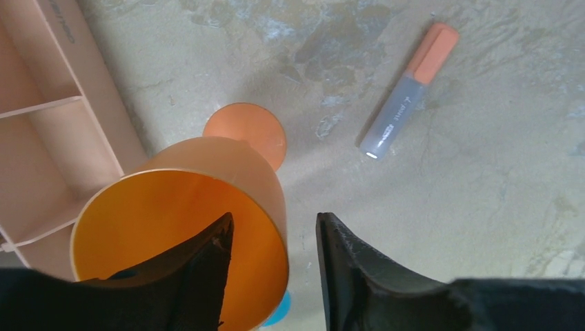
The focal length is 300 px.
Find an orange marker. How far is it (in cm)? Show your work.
Location: (441, 37)
Edges: (368, 155), (449, 26)
Span in the image = √((449 − 368)² + (155 − 26)²) = 152 px
True span ≈ 11.6 cm
Distance from the camera = focal length × true span / span in the image = 300 × 11.6 / 152 = 22.9 cm
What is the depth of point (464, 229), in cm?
30.6
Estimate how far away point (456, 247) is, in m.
0.314
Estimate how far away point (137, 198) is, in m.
0.140
